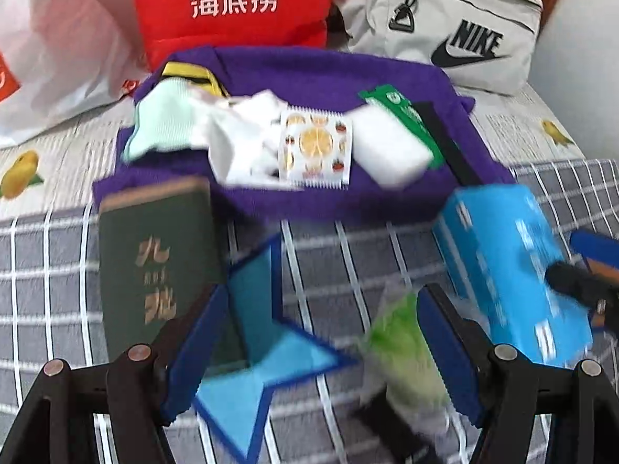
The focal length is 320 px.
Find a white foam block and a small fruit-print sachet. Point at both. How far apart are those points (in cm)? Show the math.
White foam block: at (393, 143), depth ≈ 27.7 cm
Small fruit-print sachet: at (314, 146), depth ≈ 26.5 cm
Difference in the image plane ≈ 6.9 cm
Depth difference = 27.7 - 26.5 = 1.2 cm
Total distance = √(difference in the image plane² + depth difference²) = √(6.9² + 1.2²) = 7.0 cm
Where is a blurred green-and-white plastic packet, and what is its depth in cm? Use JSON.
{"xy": [405, 343], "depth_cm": 18.8}
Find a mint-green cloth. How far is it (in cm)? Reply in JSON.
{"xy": [160, 122], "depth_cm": 22.4}
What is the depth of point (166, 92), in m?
0.23
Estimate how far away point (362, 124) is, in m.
0.28
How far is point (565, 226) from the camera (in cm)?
29.9
